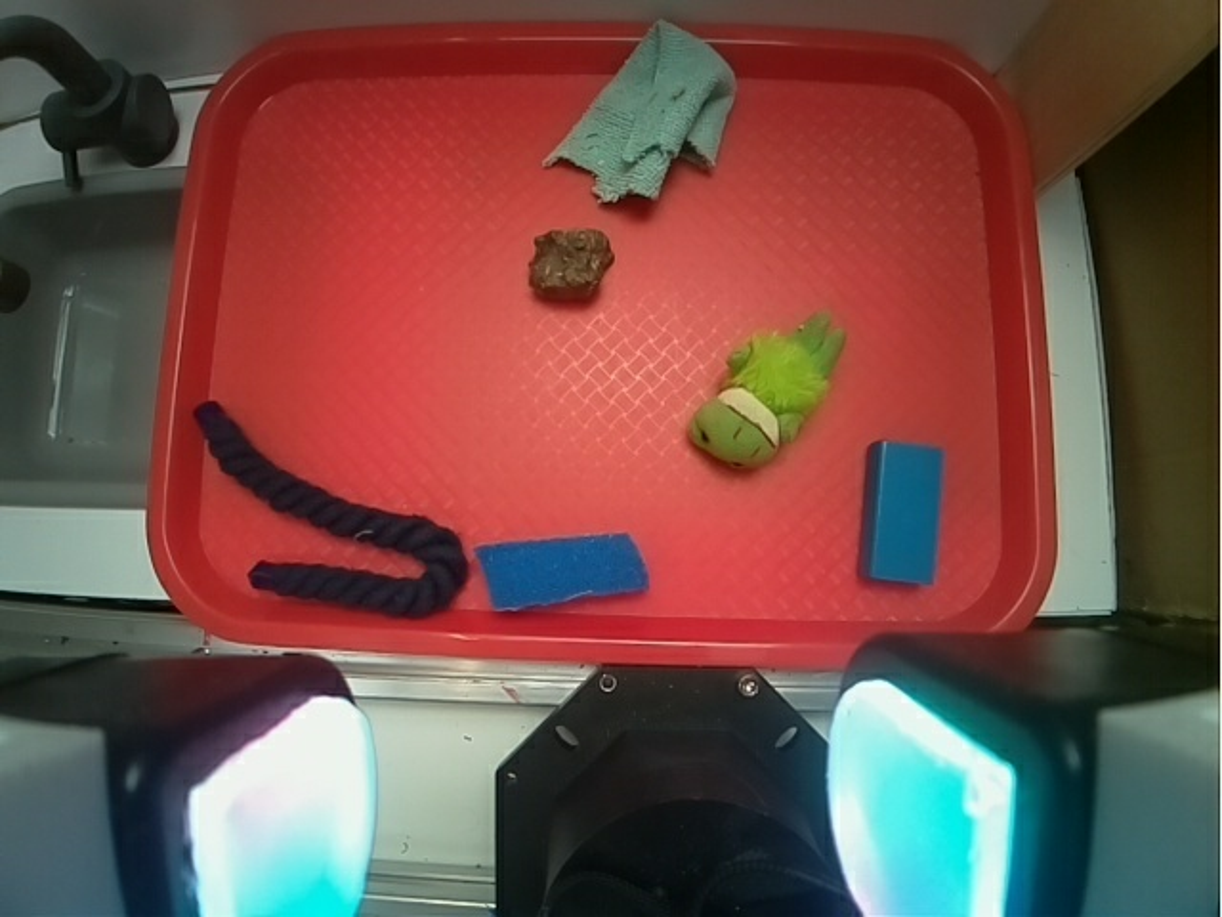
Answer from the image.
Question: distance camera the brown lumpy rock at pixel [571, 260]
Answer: Depth: 0.286m.

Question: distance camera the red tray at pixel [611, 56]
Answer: Depth: 0.303m.

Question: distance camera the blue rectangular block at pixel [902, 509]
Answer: Depth: 0.277m.

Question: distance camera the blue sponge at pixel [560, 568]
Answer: Depth: 0.274m.

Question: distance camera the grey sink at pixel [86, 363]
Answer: Depth: 0.305m.

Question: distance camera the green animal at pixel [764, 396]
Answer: Depth: 0.264m.

